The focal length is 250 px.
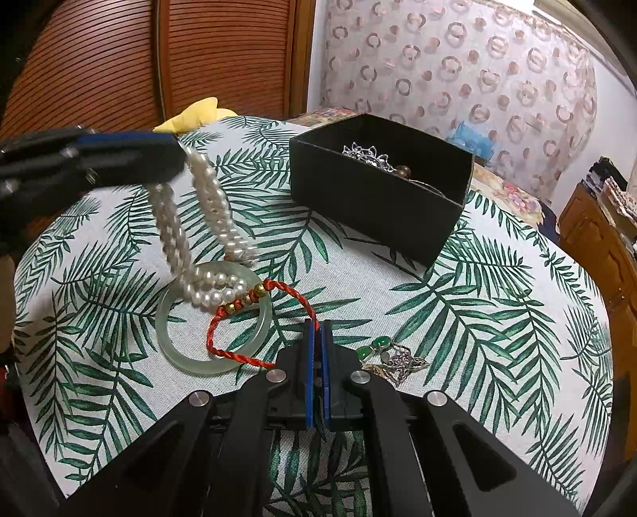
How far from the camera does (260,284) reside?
136mm

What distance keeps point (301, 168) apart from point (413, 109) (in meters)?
1.979

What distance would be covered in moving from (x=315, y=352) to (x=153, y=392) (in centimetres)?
9.3

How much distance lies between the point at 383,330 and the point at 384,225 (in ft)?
0.237

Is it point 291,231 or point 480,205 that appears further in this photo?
point 480,205

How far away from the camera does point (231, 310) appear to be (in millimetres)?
132

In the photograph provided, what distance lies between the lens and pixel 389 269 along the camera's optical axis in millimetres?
162

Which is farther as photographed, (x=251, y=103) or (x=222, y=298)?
(x=251, y=103)

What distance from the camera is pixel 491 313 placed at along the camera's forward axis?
0.140 m

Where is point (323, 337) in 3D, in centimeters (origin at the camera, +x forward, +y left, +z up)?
(10.6, -0.3, -3.0)

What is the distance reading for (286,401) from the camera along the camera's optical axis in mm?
70

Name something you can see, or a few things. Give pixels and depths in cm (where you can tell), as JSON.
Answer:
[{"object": "red cord bracelet", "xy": [223, 351]}, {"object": "leaf-print tablecloth", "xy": [497, 318], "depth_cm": 13.8}, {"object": "black jewelry box", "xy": [378, 198], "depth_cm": 15.1}, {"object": "green-stone silver pendant", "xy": [392, 356], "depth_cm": 12.3}, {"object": "pearl necklace", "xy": [216, 206]}, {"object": "pale green jade bangle", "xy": [167, 343]}]

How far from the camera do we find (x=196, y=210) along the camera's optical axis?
193mm

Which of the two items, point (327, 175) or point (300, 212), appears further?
point (300, 212)

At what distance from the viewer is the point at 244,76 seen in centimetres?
81.0

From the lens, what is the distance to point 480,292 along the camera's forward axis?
5.98 inches

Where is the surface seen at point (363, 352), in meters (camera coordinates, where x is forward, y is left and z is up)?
(0.124, -0.025, -0.045)

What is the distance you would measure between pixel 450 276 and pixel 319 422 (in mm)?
131
